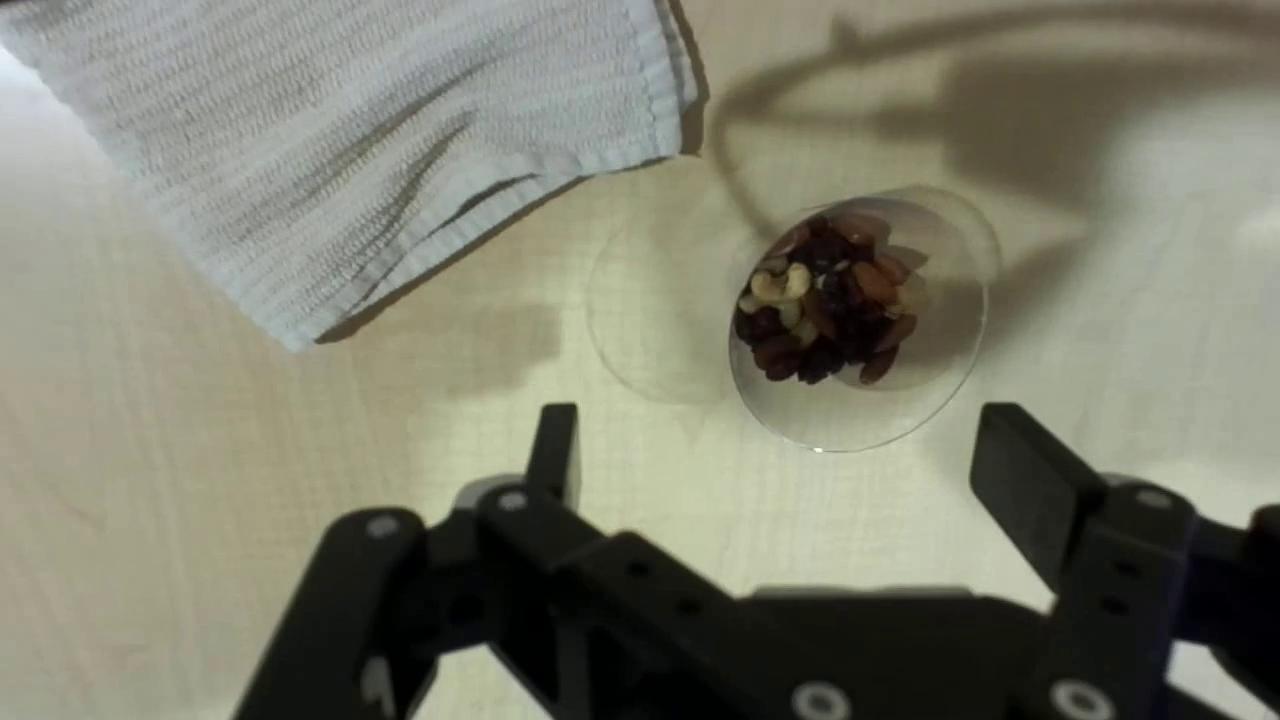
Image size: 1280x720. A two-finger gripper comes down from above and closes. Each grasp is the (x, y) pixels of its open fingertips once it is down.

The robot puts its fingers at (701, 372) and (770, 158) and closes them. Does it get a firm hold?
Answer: No

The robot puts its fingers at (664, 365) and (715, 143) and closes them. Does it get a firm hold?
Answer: No

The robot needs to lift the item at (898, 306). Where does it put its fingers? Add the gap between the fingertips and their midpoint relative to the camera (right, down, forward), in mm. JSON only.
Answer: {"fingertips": [[734, 375], [881, 207]], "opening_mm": 87, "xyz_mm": [65, -28, 294]}

